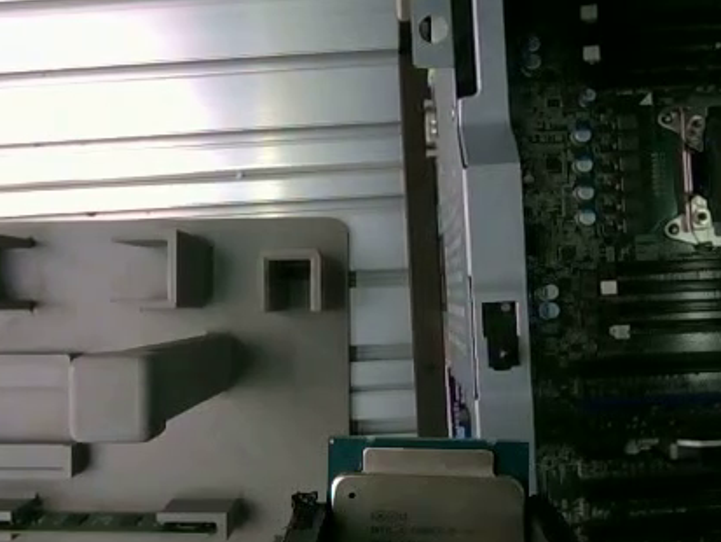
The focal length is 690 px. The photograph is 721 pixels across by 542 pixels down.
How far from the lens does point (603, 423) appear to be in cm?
34.0

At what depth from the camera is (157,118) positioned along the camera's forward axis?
382 millimetres

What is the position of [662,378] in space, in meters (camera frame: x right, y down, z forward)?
(0.151, 0.054, 0.339)

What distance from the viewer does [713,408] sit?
311 millimetres

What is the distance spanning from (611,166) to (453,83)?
0.519 ft

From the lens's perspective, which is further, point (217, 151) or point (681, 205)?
point (217, 151)

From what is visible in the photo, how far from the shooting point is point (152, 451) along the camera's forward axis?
37.2 cm

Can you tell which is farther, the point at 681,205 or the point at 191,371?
the point at 681,205

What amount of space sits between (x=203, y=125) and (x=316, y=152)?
0.210ft

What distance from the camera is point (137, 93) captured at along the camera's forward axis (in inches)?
15.11

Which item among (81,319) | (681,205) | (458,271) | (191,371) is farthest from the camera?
(81,319)

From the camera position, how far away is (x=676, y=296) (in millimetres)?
340

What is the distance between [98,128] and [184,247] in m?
0.097

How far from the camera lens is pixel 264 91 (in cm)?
37.8

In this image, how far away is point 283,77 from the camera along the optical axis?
377 millimetres

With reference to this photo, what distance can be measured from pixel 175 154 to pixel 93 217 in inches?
2.27

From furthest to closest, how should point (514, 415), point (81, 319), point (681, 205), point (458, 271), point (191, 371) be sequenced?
1. point (81, 319)
2. point (681, 205)
3. point (191, 371)
4. point (458, 271)
5. point (514, 415)

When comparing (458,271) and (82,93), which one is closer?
(458,271)

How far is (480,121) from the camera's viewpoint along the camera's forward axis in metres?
0.216

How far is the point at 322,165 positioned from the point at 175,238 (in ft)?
0.292

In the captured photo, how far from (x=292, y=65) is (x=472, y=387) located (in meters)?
0.236

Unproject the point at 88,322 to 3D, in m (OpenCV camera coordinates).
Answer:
(-0.146, 0.028, 0.376)

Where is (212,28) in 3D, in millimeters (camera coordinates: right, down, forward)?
(-81, -132, 382)
